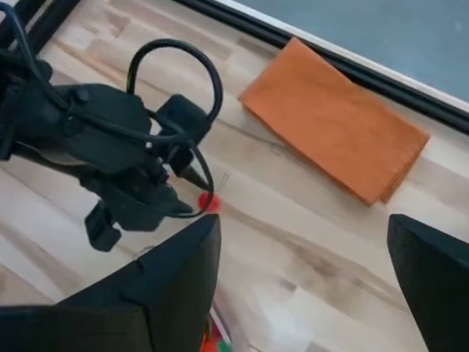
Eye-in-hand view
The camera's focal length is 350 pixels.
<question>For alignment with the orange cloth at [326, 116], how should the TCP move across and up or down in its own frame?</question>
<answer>4.8 centimetres right and 4.1 centimetres down.</answer>
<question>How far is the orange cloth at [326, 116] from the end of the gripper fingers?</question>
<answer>37.5 centimetres.</answer>
